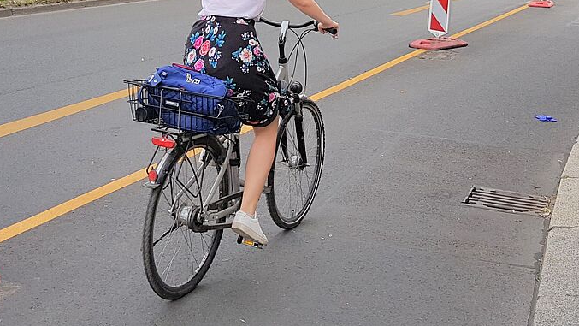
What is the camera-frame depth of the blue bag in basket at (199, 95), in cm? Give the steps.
Edge pixels: (145, 84), (238, 111)
Real size across the line of sight ≈ 39.8 cm
Size in the image = √((238 - 145)² + (111 - 84)²) = 97 px
Focal length ≈ 1020 px
Distance from the camera = focal length · real size / size in the image = 1020 · 39.8 / 97 = 418.5 cm
